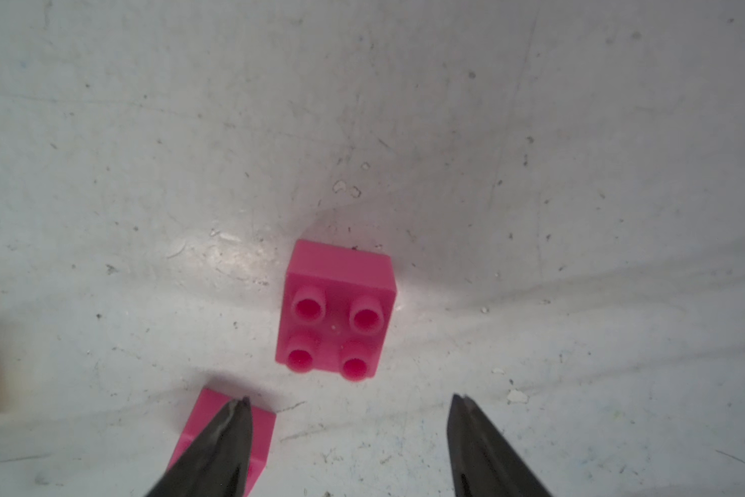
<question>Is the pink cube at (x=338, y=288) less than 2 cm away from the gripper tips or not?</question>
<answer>no</answer>
